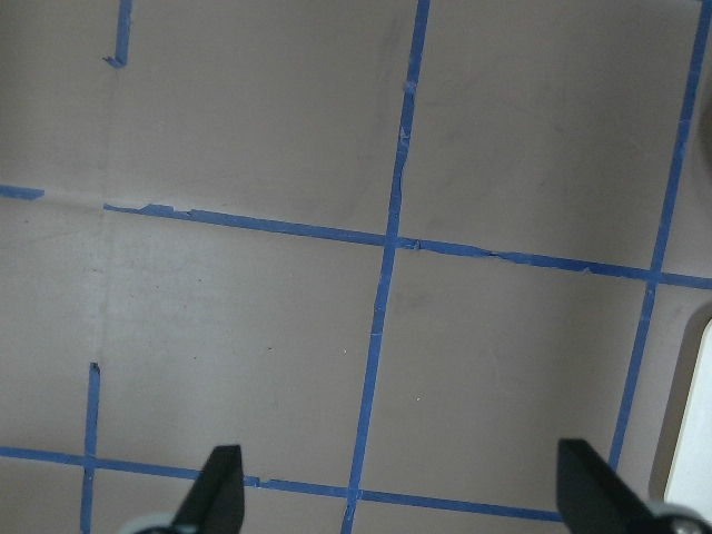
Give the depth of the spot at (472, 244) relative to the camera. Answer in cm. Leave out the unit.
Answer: 45.7
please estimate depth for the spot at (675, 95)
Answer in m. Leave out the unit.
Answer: 0.441
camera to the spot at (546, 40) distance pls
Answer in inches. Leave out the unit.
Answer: 17.1
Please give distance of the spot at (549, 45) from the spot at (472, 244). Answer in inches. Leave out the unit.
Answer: 7.0
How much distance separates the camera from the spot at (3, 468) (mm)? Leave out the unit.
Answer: 480
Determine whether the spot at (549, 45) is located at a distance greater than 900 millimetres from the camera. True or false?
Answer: False.
